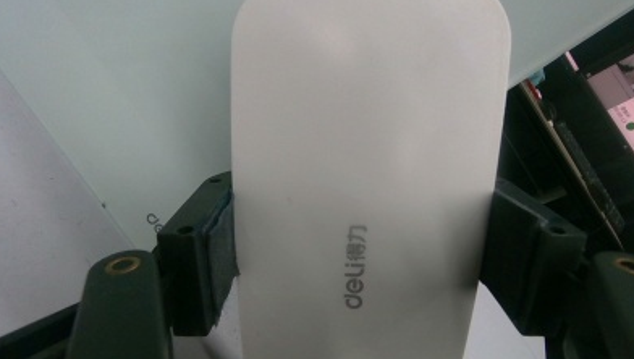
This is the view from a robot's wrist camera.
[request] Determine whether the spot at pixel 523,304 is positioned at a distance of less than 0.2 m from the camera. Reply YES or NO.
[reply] YES
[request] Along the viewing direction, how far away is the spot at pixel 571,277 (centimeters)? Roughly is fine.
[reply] The camera is separated from the spot at pixel 571,277 by 7 cm.
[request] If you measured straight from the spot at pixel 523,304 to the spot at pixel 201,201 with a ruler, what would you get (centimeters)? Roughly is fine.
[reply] The Euclidean distance from the spot at pixel 523,304 to the spot at pixel 201,201 measures 8 cm.
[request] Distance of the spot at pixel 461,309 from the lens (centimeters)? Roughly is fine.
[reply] The estimated depth of the spot at pixel 461,309 from the camera is 9 cm.
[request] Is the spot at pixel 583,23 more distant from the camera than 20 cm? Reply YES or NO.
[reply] NO
